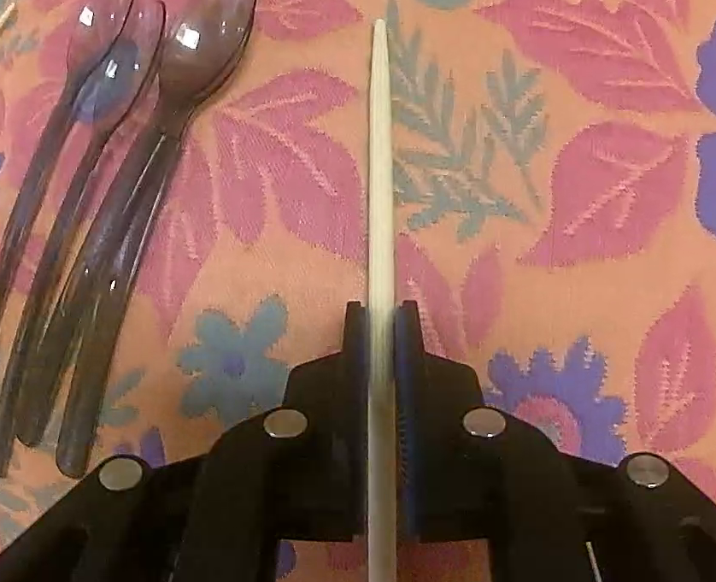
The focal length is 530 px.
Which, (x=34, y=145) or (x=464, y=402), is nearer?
(x=464, y=402)

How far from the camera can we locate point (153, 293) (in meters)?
0.144

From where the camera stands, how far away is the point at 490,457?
78mm

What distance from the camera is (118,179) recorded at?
150 mm

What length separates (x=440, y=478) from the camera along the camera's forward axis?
0.252 feet

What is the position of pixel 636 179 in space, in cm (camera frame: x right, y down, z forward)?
(7.9, -2.9, 13.2)

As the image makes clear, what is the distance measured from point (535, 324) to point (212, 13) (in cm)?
13.7

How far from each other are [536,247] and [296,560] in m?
0.103

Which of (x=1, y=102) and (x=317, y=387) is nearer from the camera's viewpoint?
(x=317, y=387)

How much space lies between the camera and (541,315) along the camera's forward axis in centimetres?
12.8

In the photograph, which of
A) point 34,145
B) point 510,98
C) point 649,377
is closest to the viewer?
point 649,377

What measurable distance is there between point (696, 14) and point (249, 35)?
0.162 m

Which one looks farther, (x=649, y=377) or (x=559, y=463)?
(x=649, y=377)

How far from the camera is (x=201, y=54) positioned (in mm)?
149

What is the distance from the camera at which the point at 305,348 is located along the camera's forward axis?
135 mm

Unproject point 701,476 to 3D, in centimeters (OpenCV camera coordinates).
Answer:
(8.8, 5.4, 11.1)

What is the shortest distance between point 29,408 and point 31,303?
3.4cm

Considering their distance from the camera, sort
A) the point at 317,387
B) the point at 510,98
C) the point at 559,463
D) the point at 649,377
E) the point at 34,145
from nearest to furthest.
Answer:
the point at 559,463 → the point at 317,387 → the point at 649,377 → the point at 510,98 → the point at 34,145

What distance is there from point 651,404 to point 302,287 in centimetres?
9.7

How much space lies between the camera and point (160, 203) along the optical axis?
149 mm

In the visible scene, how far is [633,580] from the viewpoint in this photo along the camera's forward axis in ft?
0.185

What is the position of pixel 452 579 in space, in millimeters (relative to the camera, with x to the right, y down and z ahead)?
(22, 73, 116)

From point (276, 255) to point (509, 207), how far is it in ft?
0.212
